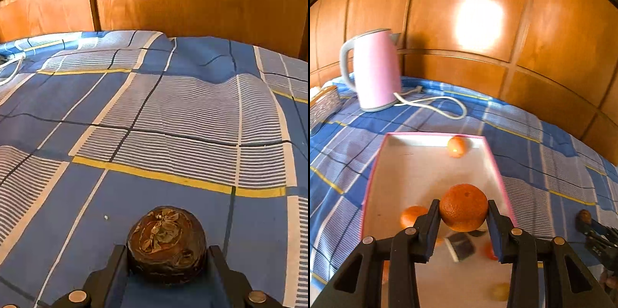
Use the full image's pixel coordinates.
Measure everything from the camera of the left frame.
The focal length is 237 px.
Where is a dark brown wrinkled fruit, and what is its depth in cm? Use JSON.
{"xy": [166, 246], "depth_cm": 11.0}
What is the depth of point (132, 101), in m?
0.231
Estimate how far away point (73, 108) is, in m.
0.229
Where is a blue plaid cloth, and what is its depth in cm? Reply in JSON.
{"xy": [210, 135], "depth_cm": 19.4}
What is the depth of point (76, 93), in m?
0.250
